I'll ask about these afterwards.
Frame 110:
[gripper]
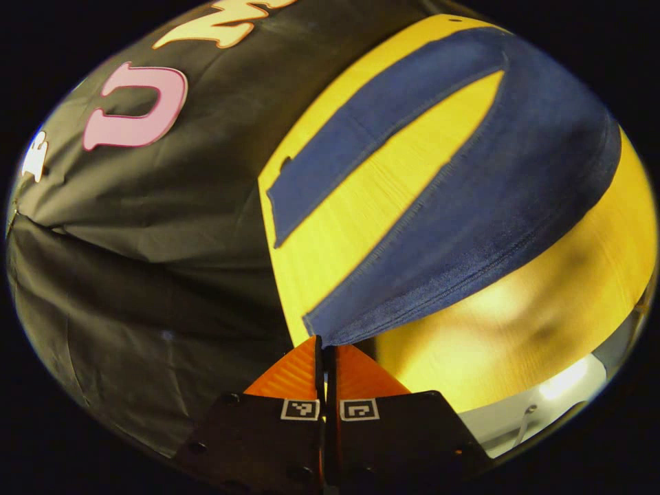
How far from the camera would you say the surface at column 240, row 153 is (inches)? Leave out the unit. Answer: 20.5
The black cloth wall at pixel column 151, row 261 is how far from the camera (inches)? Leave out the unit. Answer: 24.8
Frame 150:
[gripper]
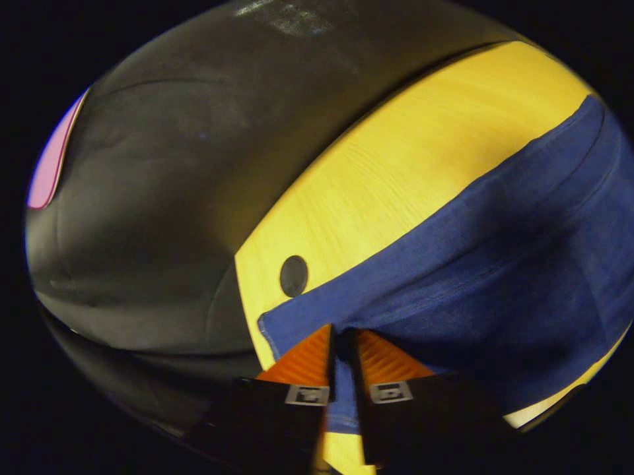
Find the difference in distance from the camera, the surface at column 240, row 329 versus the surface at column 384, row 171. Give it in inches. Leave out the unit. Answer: 12.2
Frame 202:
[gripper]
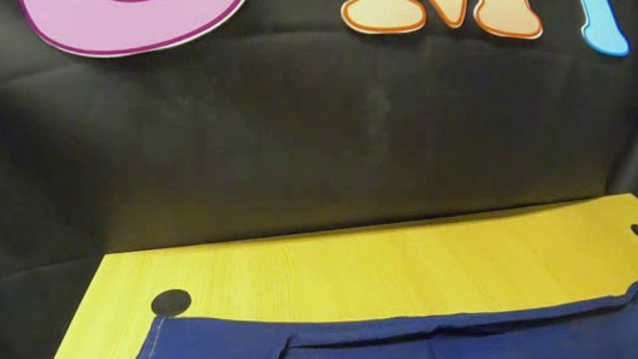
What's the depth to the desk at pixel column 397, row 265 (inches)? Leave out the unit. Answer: 20.1
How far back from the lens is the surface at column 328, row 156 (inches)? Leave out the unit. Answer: 20.3
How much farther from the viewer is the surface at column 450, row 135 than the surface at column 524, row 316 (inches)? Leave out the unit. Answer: 6.6
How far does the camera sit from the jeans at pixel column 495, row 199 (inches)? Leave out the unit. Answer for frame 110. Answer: 6.6
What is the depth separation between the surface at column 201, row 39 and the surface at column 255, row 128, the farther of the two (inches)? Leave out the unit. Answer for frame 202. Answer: 2.8
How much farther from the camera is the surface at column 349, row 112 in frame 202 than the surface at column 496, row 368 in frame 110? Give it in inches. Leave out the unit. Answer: 14.0
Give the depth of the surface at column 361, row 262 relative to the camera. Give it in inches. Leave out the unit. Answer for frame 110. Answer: 11.5
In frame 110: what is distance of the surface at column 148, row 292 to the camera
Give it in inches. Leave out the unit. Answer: 21.5
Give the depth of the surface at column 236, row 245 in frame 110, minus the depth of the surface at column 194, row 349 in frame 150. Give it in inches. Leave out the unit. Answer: 13.0
